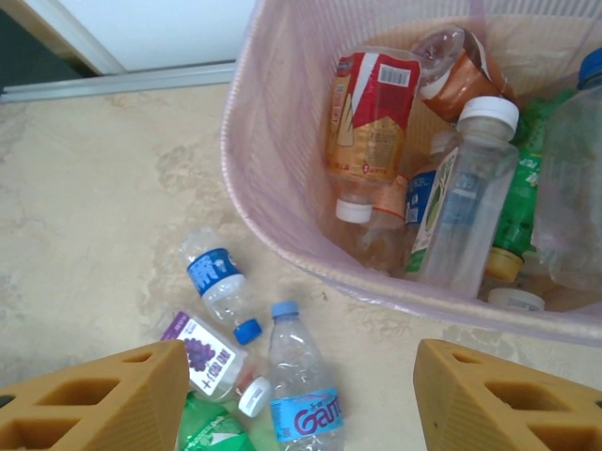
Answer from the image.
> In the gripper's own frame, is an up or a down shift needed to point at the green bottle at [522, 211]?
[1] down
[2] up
1
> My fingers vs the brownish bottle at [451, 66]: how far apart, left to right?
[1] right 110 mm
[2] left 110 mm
1
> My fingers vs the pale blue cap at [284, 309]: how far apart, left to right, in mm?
Left 20 mm
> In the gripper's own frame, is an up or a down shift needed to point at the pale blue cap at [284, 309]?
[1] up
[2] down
2
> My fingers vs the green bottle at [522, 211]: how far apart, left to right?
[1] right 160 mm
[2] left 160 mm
1
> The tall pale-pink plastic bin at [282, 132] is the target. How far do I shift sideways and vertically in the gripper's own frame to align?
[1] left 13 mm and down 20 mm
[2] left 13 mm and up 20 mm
2
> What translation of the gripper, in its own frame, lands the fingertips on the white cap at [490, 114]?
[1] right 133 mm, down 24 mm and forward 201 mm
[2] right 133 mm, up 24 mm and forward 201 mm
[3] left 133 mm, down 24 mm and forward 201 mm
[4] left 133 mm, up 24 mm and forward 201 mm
2
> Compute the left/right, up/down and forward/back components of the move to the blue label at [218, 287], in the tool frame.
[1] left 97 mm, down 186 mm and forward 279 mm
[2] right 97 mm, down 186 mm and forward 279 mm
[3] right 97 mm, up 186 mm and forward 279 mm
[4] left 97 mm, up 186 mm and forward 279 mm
1
